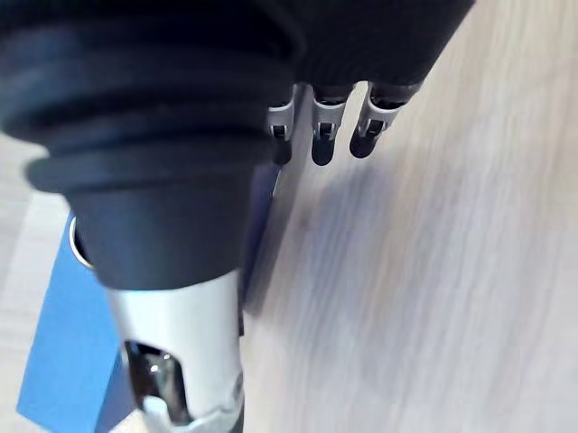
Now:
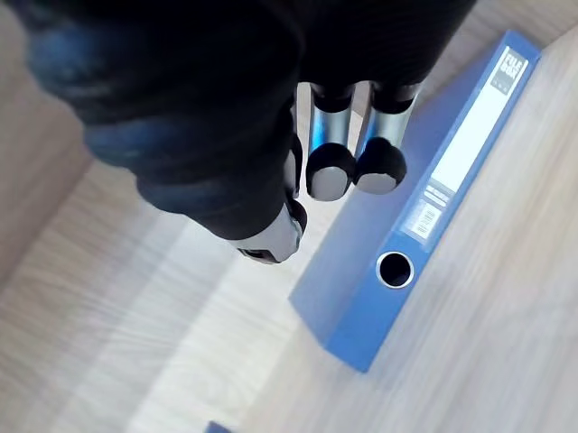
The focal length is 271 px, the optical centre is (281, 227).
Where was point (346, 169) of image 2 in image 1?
moved
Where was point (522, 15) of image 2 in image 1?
out of view
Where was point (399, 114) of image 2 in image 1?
on the gripper
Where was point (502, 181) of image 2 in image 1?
[451, 107]
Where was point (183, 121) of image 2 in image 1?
on the gripper
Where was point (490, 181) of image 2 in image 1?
[430, 109]
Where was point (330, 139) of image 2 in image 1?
moved
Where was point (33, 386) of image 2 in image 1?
out of view
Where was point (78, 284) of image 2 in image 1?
out of view
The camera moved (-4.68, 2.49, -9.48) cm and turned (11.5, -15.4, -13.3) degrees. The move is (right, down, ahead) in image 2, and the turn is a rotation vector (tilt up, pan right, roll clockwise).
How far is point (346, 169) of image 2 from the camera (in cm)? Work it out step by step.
Same point in image 1: it moved, so can't triangulate
Estimated depth ≈ 11.3 cm
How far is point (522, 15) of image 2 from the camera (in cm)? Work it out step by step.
Same point in image 1: out of view, so can't triangulate
Estimated depth ≈ 21.2 cm
